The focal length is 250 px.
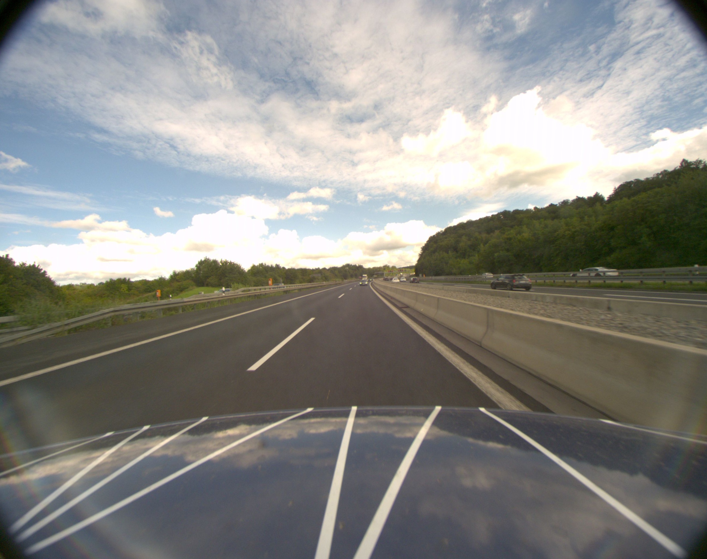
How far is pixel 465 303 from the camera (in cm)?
917

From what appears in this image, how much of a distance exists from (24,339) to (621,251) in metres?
72.5

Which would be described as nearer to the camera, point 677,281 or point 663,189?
point 677,281

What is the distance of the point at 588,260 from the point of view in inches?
2070

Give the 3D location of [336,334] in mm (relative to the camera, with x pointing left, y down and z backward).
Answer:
(565, 1600, -7663)

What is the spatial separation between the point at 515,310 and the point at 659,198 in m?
60.5

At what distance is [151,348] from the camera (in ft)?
21.2

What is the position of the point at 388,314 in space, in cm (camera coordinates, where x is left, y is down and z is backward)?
(-157, 149, -1149)

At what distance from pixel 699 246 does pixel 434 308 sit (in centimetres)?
5604

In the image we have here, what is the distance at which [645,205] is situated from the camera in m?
42.3

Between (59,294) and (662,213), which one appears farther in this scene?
(59,294)

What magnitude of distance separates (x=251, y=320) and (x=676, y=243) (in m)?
69.3

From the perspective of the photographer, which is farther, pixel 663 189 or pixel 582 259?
pixel 582 259

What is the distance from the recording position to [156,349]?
6.50m

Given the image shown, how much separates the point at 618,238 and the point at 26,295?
106m

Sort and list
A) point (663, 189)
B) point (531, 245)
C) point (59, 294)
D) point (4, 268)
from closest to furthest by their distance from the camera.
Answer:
point (4, 268) → point (663, 189) → point (59, 294) → point (531, 245)

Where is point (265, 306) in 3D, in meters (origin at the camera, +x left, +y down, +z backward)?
(6.09, 1.61, -16.84)

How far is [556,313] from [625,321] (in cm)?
124

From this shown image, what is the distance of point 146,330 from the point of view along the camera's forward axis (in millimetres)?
9306

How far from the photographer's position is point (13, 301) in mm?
36724

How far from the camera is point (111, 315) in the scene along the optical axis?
10.1 m

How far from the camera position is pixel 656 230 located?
43.1m

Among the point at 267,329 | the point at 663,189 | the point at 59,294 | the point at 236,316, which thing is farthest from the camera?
the point at 59,294
